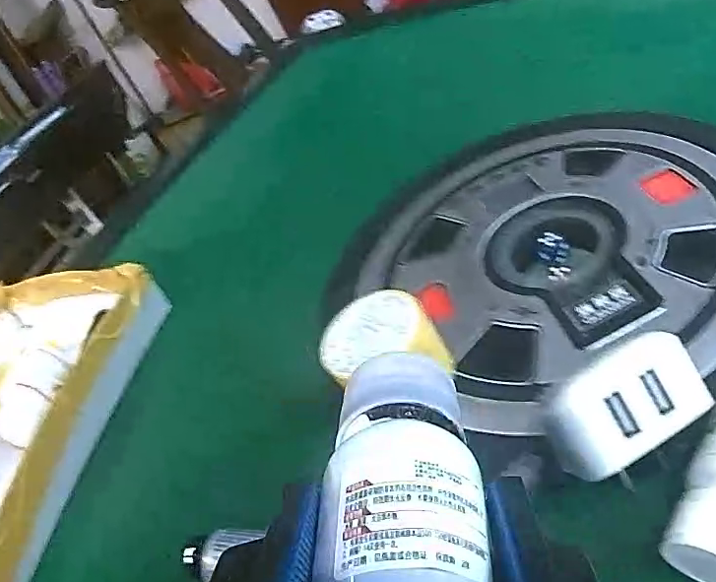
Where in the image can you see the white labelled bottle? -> (407, 546)
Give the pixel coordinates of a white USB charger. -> (633, 408)
